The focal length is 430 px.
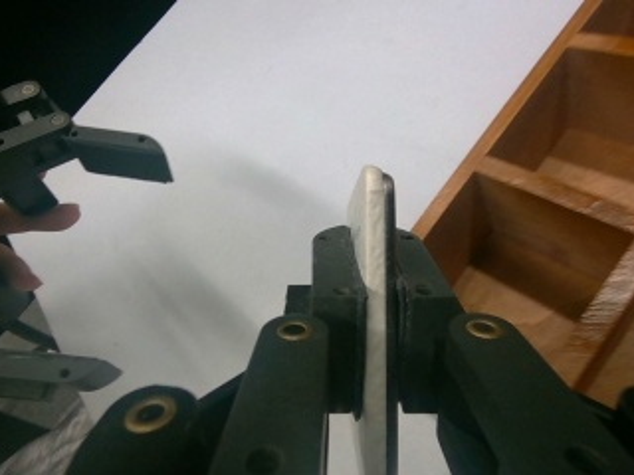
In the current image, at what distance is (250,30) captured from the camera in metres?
0.402

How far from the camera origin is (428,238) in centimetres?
16.0

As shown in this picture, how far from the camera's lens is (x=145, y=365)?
0.885ft

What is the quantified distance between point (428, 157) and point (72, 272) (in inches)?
11.89

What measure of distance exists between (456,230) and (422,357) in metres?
0.106

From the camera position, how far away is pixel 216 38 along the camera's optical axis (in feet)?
1.409

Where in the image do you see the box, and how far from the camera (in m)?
[537,198], 0.146 m

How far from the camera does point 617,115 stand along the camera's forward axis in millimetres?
177

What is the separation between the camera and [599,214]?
13.2 centimetres

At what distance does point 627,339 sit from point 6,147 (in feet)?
0.832

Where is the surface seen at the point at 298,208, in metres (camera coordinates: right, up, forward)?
(-0.011, 0.018, 0.268)

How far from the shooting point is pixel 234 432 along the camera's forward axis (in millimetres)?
48

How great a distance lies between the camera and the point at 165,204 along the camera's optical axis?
340mm

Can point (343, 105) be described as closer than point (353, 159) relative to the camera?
No

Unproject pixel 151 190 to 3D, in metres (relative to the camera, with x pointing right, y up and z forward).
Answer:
(-0.137, 0.039, 0.358)

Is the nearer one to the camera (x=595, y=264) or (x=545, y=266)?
(x=595, y=264)

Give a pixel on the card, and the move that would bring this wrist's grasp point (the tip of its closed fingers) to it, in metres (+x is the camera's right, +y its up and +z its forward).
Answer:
(373,212), offset (0.000, 0.011, -0.028)

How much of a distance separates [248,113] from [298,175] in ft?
0.305

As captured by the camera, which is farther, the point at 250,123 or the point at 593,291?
the point at 250,123
